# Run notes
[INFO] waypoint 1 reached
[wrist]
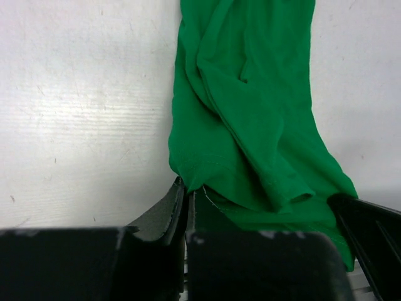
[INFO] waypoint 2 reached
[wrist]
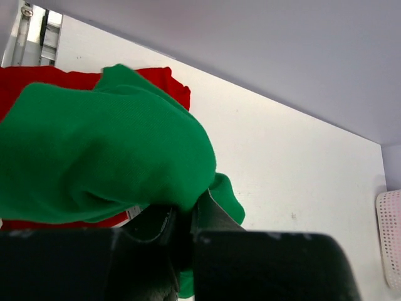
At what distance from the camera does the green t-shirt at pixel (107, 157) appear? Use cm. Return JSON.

{"result_cm": 10.0}

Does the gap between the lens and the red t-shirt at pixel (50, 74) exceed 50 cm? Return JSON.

{"result": false}

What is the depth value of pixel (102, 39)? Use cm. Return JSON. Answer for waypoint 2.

{"result_cm": 33.8}

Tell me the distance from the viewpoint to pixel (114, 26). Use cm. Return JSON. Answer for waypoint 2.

{"result_cm": 34.3}

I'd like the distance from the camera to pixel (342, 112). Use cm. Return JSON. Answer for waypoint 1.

{"result_cm": 31.6}

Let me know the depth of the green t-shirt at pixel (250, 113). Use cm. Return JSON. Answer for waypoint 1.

{"result_cm": 22.0}

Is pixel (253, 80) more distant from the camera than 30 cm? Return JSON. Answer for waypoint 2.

{"result": true}

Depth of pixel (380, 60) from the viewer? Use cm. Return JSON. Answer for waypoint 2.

{"result_cm": 39.8}

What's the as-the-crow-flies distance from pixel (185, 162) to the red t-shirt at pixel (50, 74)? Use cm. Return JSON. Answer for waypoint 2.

{"result_cm": 24.9}

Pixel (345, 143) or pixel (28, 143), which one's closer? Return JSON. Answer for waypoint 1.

{"result": "pixel (28, 143)"}

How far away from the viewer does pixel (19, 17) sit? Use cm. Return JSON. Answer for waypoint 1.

{"result_cm": 22.0}

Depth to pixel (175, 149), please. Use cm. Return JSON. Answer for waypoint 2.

{"result_cm": 10.6}

